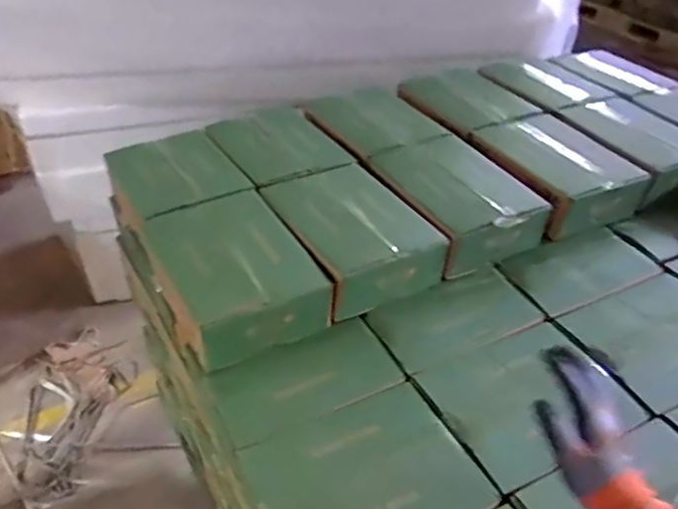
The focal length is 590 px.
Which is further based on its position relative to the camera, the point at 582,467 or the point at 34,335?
the point at 34,335

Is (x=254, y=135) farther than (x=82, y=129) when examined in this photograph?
No

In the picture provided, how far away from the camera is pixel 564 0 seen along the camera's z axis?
1.708 metres

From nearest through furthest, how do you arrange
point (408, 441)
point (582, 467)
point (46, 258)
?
point (582, 467) → point (408, 441) → point (46, 258)

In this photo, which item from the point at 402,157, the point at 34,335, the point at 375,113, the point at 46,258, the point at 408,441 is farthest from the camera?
the point at 46,258

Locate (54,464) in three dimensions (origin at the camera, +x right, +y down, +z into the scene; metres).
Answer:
(-0.764, 0.563, 1.505)

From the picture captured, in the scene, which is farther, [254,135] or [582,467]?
[254,135]

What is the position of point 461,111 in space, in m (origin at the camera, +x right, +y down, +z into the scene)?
(0.237, -0.276, 1.172)

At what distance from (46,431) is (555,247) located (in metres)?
1.391

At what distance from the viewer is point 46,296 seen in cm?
199.3

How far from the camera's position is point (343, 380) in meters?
0.781

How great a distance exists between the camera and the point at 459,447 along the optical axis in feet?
2.303

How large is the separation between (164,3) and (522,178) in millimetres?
1259

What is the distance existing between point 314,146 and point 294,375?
45.3cm

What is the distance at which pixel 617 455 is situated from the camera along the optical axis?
1.749 feet

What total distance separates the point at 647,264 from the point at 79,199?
1480 mm

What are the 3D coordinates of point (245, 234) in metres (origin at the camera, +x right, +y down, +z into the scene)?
(-0.134, -0.029, 0.831)

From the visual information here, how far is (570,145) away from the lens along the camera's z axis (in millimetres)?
1093

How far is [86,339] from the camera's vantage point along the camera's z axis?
181.1cm

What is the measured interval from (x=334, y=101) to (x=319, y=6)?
2.208 feet

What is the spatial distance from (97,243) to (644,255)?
150.1 cm

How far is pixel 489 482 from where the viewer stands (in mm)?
668

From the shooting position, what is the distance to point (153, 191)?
0.941 meters
